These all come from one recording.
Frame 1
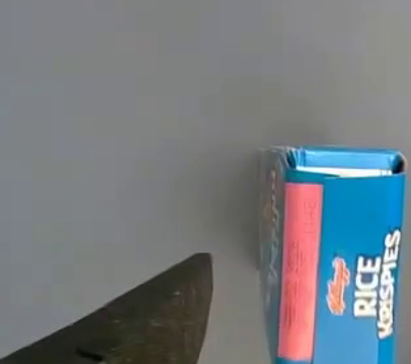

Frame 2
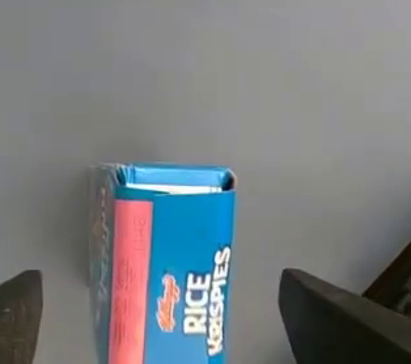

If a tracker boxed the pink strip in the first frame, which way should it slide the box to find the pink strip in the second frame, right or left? Left.
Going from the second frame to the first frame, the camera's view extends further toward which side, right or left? Left.
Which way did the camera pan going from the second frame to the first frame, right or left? Left.
